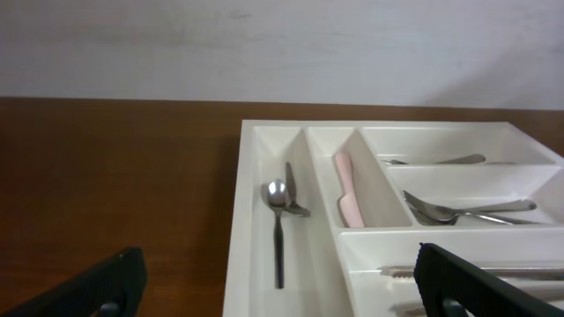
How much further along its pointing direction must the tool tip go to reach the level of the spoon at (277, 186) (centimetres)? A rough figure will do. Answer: 22 centimetres
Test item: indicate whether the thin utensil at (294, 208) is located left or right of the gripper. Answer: right
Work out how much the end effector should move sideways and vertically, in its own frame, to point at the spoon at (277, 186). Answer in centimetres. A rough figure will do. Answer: left 1 centimetre, down 11 centimetres
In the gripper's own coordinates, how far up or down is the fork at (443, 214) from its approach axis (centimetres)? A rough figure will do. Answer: down 14 centimetres
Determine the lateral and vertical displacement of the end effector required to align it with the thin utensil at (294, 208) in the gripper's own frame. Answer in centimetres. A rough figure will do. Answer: right 1 centimetre, down 13 centimetres
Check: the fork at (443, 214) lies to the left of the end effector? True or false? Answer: false
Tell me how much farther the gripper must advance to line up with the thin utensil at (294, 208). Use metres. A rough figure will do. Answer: 0.21 metres
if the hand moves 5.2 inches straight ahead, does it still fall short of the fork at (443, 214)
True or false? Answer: true
